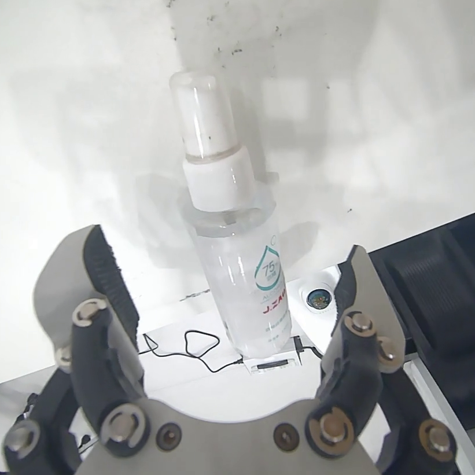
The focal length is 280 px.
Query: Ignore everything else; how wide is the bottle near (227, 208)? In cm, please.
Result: 4 centimeters
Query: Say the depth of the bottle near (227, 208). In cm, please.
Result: 11 centimeters
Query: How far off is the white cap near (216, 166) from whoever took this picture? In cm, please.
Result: 10 centimeters
